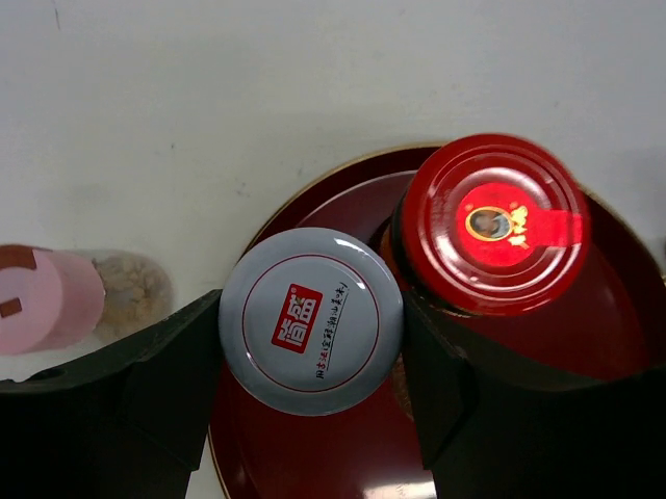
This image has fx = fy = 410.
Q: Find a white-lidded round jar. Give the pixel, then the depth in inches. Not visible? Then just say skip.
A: (309, 320), 5.1 inches
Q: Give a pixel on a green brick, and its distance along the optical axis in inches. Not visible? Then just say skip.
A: skip
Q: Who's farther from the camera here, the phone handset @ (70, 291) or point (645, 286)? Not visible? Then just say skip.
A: skip
